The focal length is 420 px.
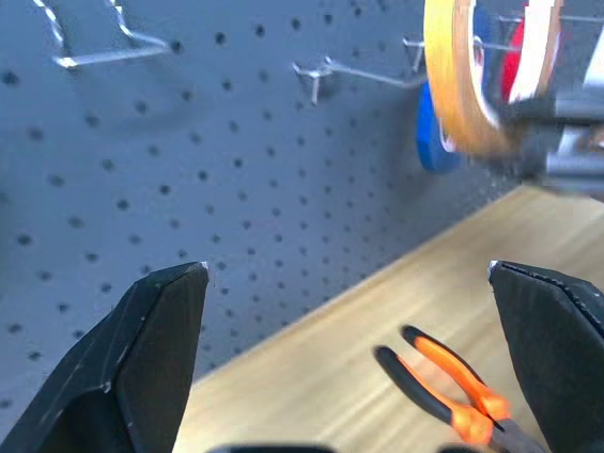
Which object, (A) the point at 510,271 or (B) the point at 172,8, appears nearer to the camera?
(A) the point at 510,271

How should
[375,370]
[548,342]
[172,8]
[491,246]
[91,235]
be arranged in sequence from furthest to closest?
[491,246], [375,370], [91,235], [172,8], [548,342]

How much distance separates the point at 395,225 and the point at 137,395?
0.365m

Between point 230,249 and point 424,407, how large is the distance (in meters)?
0.185

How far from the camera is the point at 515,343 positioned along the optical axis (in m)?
0.094

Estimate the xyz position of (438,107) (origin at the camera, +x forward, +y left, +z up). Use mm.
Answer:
(159, -52, 45)

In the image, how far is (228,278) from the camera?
0.310 metres

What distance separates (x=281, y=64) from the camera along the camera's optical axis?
0.828 feet

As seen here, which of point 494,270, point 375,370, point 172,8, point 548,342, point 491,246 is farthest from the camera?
point 491,246

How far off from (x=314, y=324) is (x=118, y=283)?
18.6 centimetres

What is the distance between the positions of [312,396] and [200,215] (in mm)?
170

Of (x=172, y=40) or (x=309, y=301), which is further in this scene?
(x=309, y=301)

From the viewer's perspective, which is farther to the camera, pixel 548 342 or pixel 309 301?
pixel 309 301

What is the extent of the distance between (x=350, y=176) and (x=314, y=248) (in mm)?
66

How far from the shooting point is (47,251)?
0.222 metres

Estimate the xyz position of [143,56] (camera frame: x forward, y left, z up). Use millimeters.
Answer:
(205, 75, 82)

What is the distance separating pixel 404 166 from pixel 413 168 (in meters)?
0.014

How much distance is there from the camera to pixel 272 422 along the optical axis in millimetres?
312

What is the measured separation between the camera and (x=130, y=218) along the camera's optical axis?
24.1 cm

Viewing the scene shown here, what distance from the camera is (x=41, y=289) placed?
0.229 m

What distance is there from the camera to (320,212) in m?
0.336

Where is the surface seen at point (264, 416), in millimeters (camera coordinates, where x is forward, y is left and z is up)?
(316, 28, -145)

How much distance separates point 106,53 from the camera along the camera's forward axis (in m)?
0.194
